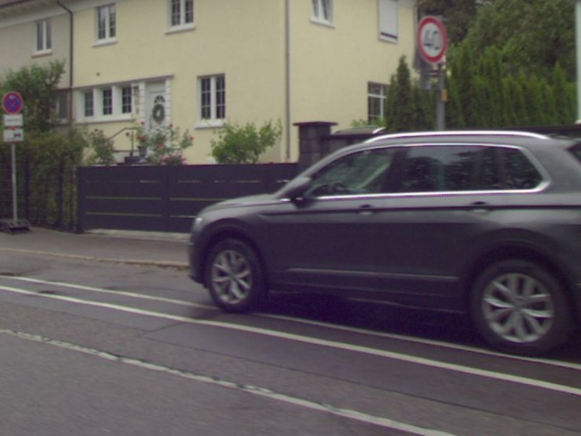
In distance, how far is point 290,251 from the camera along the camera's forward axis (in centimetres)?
710

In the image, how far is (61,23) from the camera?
27.6 metres

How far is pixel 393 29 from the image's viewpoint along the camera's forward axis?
88.4ft

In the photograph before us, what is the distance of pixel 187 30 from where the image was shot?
78.0ft

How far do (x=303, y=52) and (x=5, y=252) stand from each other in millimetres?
12394

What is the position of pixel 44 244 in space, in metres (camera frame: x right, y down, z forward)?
(-4.44, 0.47, 13.95)

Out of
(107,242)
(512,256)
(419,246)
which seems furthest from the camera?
(107,242)

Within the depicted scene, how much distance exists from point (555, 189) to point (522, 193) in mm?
231

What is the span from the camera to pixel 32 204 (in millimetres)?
15551

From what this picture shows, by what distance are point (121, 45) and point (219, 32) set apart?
4.41 meters

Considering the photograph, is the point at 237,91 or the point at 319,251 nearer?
the point at 319,251

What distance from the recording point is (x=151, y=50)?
24.8 metres

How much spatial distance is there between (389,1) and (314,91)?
5503 mm

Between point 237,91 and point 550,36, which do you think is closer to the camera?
point 237,91

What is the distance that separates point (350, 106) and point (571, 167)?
62.6ft

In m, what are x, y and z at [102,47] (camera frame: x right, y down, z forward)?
(-6.45, -5.67, 26.24)

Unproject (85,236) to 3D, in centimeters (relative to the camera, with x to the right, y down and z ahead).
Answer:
(-394, 34, 1496)

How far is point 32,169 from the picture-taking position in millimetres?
15747

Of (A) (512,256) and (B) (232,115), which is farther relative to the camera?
(B) (232,115)

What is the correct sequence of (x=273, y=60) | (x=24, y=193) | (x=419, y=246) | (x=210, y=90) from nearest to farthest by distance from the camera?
1. (x=419, y=246)
2. (x=24, y=193)
3. (x=273, y=60)
4. (x=210, y=90)

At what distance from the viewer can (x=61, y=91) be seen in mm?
27625

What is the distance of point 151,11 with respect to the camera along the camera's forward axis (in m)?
24.7

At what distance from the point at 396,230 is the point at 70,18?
23626 millimetres
